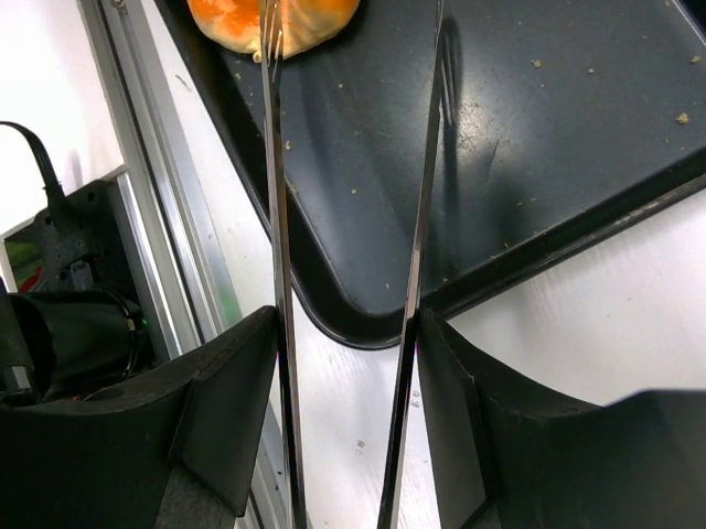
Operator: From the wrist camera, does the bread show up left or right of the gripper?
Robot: left
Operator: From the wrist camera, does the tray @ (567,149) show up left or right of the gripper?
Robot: right
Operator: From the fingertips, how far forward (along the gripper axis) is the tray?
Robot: 3.8 inches
